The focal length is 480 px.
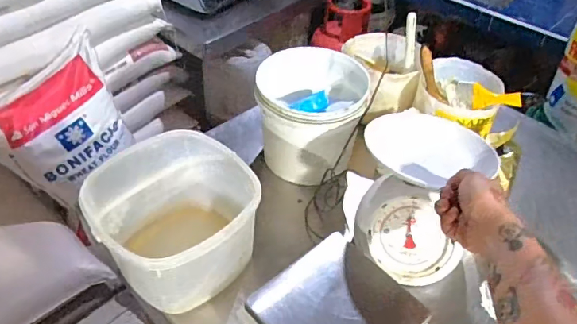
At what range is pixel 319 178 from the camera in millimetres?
844

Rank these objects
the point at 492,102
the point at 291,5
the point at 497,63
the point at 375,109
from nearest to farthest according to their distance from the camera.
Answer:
1. the point at 492,102
2. the point at 375,109
3. the point at 497,63
4. the point at 291,5

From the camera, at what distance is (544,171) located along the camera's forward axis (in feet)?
3.022

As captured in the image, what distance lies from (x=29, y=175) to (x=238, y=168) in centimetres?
102.3

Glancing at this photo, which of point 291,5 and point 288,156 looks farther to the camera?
point 291,5

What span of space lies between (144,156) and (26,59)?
92.0 centimetres

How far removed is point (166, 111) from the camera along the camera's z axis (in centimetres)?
196.2

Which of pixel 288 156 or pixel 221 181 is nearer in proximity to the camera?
pixel 221 181

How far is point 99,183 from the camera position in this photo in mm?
669

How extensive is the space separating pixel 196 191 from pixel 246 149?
18.9cm

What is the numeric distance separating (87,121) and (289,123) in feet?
3.028

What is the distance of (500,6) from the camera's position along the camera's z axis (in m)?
1.799

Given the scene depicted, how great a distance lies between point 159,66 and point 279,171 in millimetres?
1076

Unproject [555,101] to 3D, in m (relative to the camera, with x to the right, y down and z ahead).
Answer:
(0.741, -0.169, 1.324)

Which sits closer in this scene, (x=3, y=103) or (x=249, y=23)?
(x=3, y=103)

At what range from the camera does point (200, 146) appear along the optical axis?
0.737 m

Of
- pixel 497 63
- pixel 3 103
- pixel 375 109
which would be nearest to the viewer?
pixel 375 109

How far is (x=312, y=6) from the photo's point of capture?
2062 mm

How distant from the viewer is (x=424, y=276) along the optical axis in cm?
72.2

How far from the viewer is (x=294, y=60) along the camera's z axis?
0.864 meters

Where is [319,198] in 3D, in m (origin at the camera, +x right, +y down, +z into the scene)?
(0.054, 0.066, 0.845)

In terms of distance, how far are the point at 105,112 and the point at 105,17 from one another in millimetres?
295

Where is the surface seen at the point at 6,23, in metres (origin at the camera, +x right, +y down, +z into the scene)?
(-0.775, -0.382, 1.312)
